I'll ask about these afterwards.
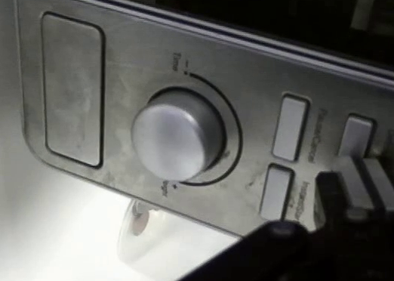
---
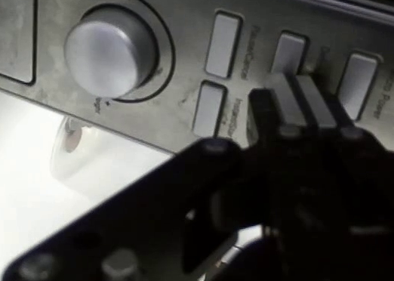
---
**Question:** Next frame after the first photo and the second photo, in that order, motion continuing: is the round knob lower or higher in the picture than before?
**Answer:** higher

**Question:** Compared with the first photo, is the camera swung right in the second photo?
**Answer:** yes

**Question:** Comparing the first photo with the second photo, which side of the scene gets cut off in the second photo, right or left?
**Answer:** left

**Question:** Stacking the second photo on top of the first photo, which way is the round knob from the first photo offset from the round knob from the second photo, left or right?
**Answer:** right

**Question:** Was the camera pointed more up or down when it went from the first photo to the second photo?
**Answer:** down

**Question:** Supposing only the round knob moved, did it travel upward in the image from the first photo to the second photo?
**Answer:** yes

